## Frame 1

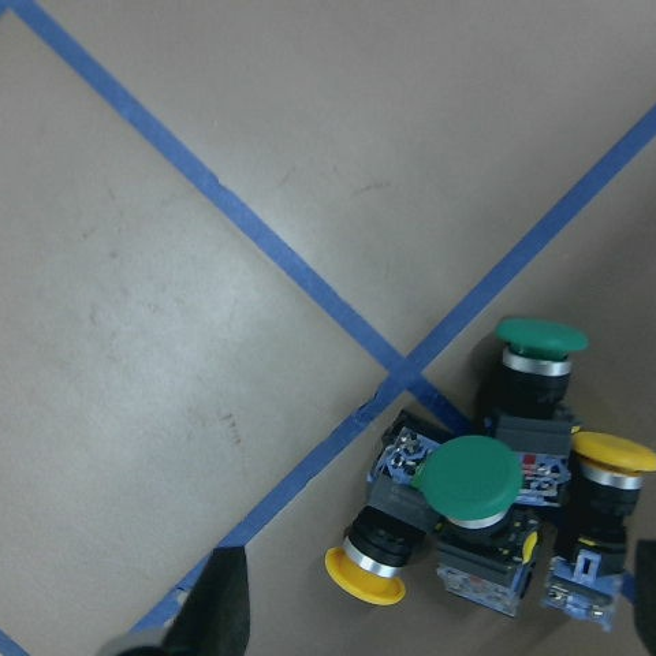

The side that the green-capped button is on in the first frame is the right.
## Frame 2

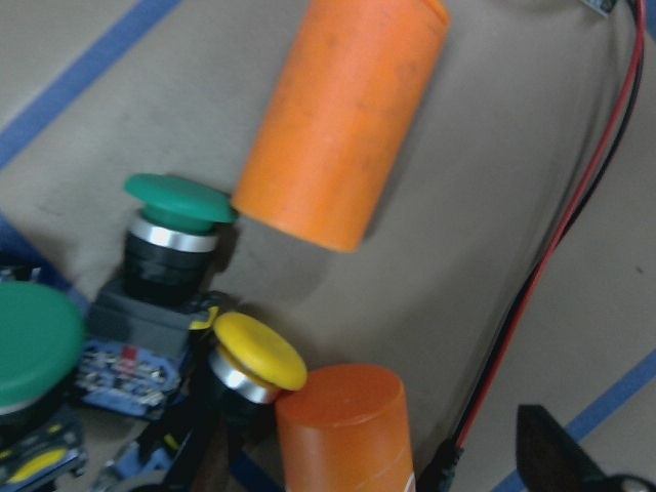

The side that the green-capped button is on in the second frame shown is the left.
